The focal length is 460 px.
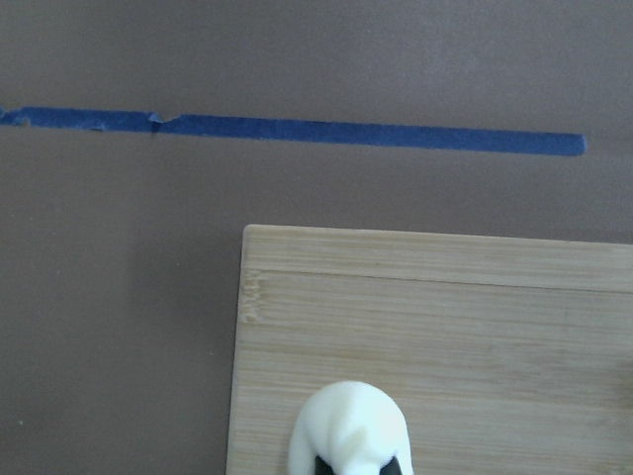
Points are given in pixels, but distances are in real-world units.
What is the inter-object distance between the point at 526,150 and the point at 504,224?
0.035 m

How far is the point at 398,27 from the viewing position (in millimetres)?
214

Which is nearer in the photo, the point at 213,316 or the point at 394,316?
the point at 394,316

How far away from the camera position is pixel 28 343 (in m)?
0.219

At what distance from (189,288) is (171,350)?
3.0cm

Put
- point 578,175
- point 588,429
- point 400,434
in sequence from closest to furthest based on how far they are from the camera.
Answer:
point 400,434 → point 588,429 → point 578,175

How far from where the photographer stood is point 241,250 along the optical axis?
19.9 centimetres

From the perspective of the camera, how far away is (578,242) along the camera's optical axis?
7.44 inches

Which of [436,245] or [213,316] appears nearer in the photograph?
[436,245]

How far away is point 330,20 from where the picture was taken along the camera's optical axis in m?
0.216

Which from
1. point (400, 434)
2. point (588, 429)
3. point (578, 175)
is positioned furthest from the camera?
point (578, 175)

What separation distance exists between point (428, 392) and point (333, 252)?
6.9 cm

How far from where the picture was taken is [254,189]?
0.215 meters

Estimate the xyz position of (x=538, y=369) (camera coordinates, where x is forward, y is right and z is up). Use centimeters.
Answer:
(18.6, 9.0, -5.4)

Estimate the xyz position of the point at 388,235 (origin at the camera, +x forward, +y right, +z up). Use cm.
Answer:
(19.4, 3.0, 0.0)

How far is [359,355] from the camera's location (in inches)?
7.51

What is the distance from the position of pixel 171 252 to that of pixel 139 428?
0.083 metres

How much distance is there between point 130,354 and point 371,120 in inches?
6.22

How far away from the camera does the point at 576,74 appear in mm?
207

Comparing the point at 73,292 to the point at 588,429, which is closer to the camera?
the point at 588,429

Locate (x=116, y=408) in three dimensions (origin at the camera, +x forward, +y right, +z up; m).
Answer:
(0.215, -0.095, -0.081)

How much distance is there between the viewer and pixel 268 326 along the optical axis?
0.637 feet

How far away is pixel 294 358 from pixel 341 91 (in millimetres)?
123
